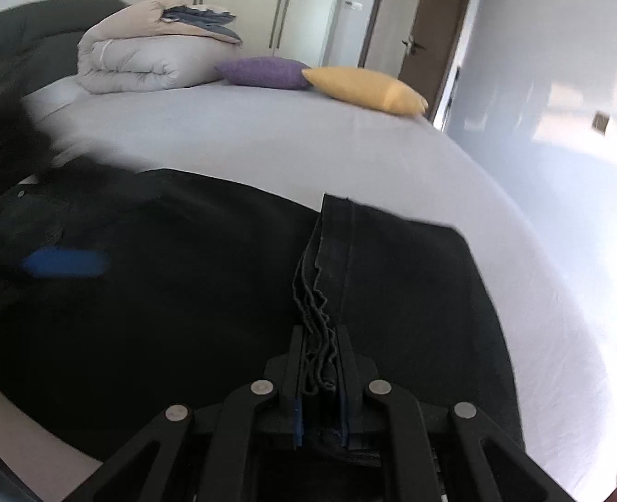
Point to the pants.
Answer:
[316,308]

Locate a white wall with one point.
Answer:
(568,124)

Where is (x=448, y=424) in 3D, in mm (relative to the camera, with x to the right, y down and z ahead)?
(40, 50, 63)

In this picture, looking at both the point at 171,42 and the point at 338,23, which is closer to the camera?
the point at 171,42

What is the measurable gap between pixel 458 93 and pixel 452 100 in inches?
4.70

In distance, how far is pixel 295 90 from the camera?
3.181 ft

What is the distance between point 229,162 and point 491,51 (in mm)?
2308

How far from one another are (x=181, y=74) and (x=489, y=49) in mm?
2164

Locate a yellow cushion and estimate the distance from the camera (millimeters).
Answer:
[362, 88], 835 millimeters

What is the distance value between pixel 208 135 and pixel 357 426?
478 mm

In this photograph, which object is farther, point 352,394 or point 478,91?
point 478,91

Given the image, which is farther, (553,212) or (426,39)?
(426,39)

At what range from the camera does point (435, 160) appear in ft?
1.603

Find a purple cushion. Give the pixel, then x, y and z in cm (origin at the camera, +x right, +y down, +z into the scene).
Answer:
(266,72), at (-16.6, -69.6, 93.9)

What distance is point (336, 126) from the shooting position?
0.574 m

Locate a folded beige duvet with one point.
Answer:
(142, 56)

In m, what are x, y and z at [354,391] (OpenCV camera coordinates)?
(0.014, 0.044, 0.080)

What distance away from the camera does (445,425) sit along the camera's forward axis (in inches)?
2.50

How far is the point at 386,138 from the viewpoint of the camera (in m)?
0.557

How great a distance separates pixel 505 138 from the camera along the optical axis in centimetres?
137.2

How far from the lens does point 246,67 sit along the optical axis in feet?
3.073

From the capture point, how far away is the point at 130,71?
0.767 metres

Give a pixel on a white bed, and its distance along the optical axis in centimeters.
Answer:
(270, 134), 47.1 centimeters
